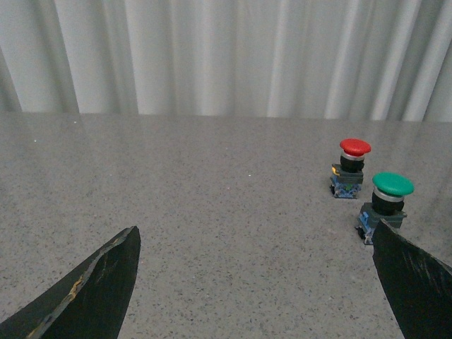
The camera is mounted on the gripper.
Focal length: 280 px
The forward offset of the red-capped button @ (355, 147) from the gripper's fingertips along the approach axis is 9.7 in.
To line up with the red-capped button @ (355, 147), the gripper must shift right.
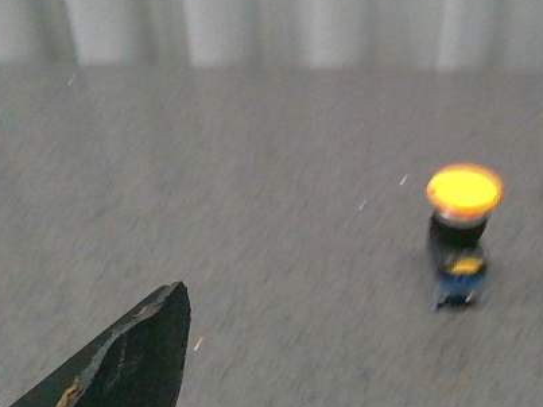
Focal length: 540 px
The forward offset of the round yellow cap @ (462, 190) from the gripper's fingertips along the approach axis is 6.6 in.
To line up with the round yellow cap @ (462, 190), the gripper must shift right.
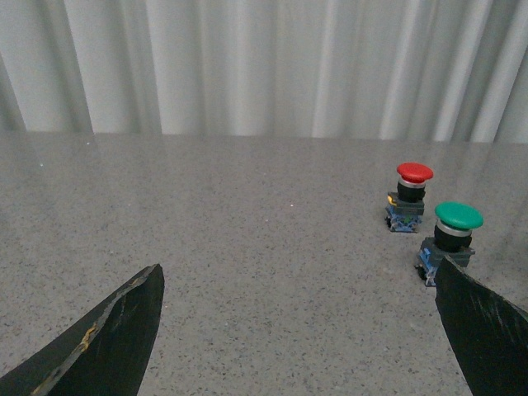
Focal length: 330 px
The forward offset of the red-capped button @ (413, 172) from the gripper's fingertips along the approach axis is 9.7 in.
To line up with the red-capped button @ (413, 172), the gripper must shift right.
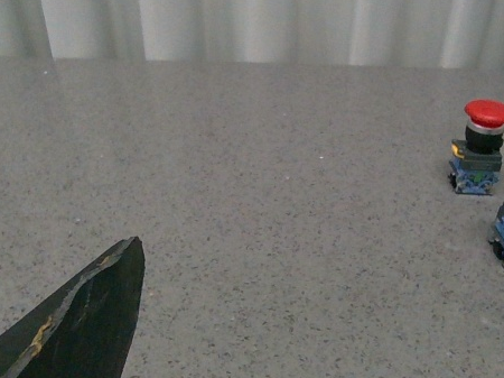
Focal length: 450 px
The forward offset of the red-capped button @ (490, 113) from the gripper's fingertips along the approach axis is 9.6 in.
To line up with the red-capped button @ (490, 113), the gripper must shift right.
